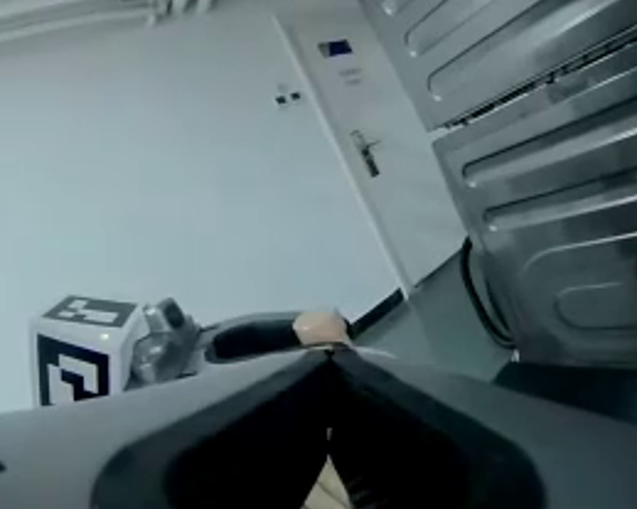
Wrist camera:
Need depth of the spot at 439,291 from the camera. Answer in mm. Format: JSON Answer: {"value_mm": 2479}
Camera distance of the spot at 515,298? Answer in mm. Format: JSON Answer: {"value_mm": 706}
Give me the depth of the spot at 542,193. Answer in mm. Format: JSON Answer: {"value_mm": 551}
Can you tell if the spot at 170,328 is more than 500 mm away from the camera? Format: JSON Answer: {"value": false}
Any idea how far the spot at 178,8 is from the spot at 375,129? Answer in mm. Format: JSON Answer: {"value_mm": 1509}
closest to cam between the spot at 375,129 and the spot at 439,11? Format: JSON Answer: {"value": "spot at 439,11"}
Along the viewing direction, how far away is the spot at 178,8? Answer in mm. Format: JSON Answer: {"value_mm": 1784}
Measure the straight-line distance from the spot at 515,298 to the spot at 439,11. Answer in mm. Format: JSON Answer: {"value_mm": 571}
